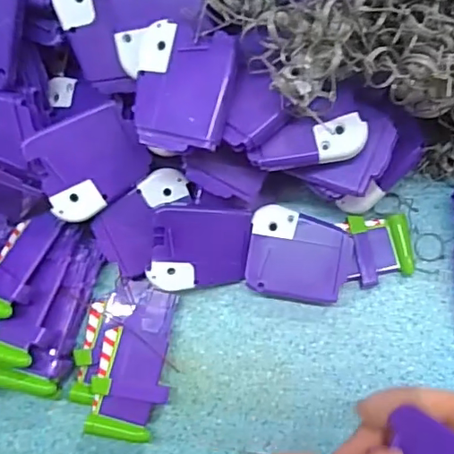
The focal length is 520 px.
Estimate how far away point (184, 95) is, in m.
0.251
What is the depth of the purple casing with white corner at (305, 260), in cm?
31.9
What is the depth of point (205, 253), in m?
0.307
